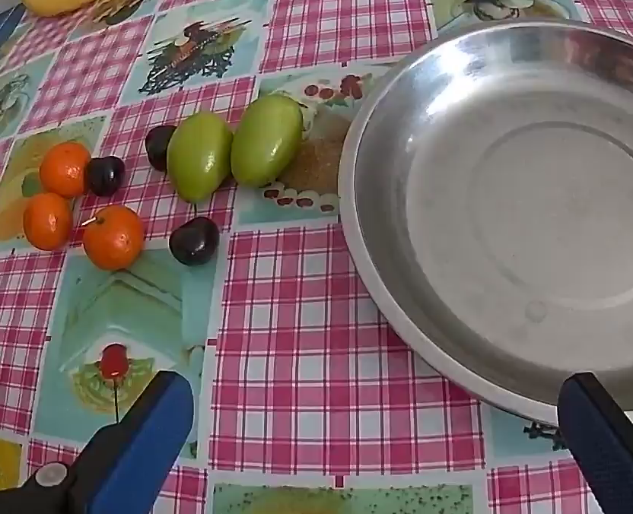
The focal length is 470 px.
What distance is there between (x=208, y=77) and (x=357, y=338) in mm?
228

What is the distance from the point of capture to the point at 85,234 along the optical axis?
0.808 ft

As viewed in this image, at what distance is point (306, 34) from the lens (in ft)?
1.059

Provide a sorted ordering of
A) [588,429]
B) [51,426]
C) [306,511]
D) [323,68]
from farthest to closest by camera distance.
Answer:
[323,68] → [51,426] → [306,511] → [588,429]

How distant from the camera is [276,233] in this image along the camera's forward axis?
0.815 ft

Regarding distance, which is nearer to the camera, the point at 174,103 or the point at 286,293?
the point at 286,293

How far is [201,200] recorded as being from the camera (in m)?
0.272

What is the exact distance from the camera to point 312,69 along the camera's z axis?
0.300 meters

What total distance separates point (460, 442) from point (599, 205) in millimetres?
142

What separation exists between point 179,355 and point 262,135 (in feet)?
0.401

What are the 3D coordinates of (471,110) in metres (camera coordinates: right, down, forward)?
(0.089, -0.086, 0.253)

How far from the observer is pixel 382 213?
0.222 meters

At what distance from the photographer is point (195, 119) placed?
0.256m

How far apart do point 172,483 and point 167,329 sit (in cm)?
8.0

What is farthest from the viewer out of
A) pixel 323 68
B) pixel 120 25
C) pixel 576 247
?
pixel 120 25

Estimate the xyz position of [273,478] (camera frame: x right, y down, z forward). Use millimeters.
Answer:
(-21, 98, 191)

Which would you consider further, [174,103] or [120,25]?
[120,25]

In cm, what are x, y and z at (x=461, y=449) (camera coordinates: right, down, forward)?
(5.9, 8.2, 17.8)

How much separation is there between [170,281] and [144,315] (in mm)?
24

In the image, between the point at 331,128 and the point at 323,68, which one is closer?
the point at 331,128

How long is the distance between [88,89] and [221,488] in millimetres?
345

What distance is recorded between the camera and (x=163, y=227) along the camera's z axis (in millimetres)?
271

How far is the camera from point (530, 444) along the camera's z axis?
17.0 cm
